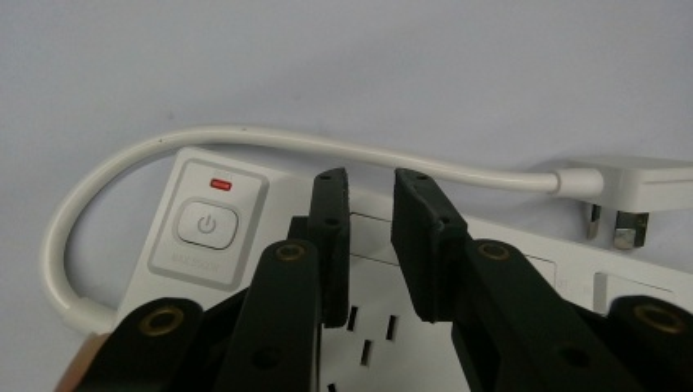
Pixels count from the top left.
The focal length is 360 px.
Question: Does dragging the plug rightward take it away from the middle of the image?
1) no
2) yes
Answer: 2

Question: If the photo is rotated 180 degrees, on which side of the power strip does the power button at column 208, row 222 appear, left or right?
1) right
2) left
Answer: 1

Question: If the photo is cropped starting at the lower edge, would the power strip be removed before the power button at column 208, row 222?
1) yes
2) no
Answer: 1

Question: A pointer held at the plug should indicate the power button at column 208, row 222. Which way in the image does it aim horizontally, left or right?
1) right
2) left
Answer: 2

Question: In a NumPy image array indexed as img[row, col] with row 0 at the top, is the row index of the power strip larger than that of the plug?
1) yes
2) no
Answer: 1

